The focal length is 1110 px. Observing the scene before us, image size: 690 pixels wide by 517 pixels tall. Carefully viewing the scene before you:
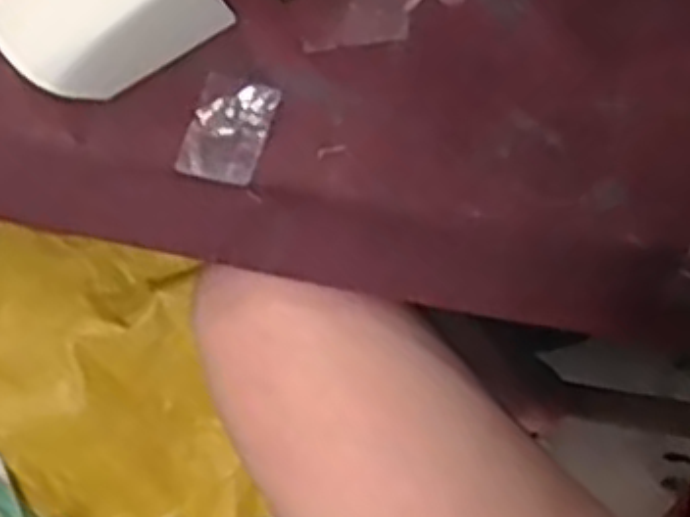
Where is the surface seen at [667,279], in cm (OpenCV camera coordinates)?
(13.5, 0.9, 45.0)

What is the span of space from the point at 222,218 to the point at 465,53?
0.129 meters

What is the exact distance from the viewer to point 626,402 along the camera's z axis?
0.944 m

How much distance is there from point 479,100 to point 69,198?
0.632 feet

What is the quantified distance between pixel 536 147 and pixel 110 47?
6.96 inches

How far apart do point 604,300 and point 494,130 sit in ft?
0.293

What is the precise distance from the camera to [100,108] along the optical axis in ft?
1.606

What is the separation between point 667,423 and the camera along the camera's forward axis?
949 millimetres

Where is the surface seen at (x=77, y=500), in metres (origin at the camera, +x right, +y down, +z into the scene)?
(-0.244, 0.227, 1.103)

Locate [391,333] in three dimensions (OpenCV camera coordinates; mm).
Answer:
(23, 35, 518)

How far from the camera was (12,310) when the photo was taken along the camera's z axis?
3.478ft

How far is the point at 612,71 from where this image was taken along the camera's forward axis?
469mm

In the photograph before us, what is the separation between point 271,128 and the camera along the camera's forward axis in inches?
18.99

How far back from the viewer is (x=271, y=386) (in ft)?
1.674

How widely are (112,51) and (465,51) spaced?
14.4 cm

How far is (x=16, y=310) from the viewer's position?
1059mm

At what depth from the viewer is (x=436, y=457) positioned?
497 millimetres

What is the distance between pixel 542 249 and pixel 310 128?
0.111 m
